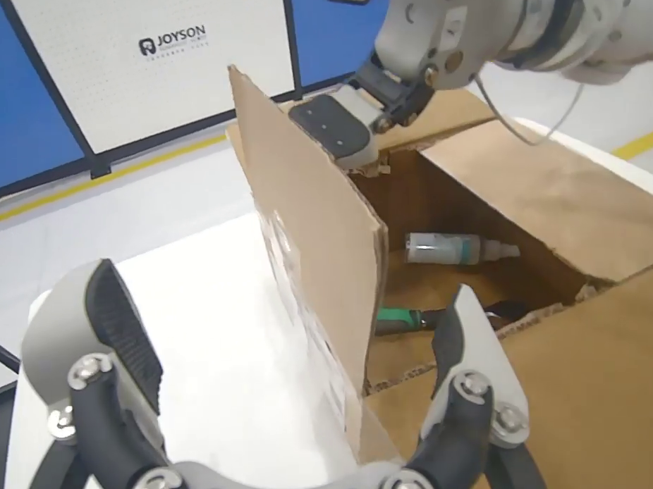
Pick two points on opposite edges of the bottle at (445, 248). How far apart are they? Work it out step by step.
True span ≈ 13.0 cm
Edges: (406, 247), (519, 252)
Span in the image = √((519 − 406)² + (252 − 247)²) = 113 px
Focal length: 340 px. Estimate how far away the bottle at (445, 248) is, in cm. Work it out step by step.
Distance from the camera = focal length × true span / span in the image = 340 × 13.0 / 113 = 39.1 cm
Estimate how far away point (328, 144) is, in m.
0.179
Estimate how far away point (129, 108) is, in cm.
207.9
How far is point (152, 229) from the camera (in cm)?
172.8
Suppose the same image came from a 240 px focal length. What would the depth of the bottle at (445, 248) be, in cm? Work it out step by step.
Distance from the camera = focal length × true span / span in the image = 240 × 13.0 / 113 = 27.6 cm
